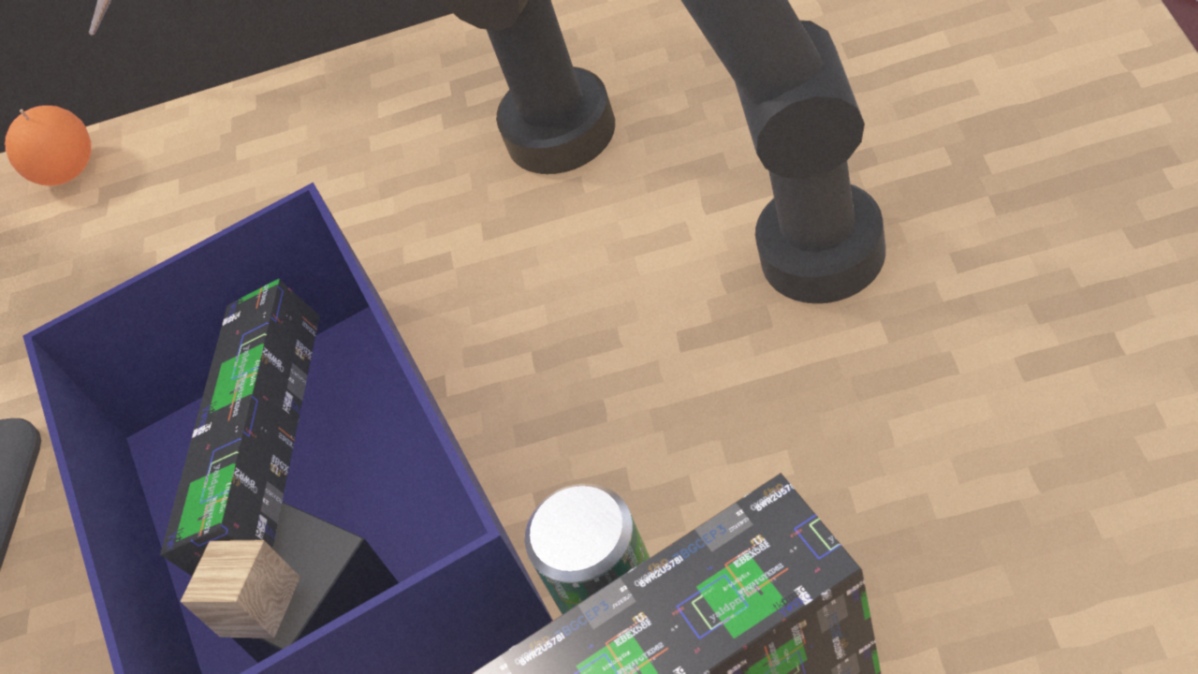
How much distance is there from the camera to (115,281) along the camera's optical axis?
1031 millimetres

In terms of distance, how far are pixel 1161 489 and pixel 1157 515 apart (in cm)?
1.6

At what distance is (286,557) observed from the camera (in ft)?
2.465

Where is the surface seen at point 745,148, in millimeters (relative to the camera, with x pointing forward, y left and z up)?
(960, -102, 132)

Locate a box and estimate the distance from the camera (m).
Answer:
(244,426), 0.768 m

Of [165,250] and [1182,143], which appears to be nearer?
[1182,143]

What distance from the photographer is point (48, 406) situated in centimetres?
80.2

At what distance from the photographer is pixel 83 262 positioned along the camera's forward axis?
3.453 feet

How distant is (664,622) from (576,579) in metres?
0.061

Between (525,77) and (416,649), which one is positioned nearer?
(416,649)

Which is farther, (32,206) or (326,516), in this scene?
(32,206)

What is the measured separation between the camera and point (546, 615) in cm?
74.8

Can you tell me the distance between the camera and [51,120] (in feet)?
3.533

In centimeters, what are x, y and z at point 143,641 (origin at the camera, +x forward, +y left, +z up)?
(73.7, 24.4, -16.3)

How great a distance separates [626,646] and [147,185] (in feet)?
2.192

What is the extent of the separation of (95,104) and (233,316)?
66.0 cm

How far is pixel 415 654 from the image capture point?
0.715 meters

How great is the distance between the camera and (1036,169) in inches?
34.98
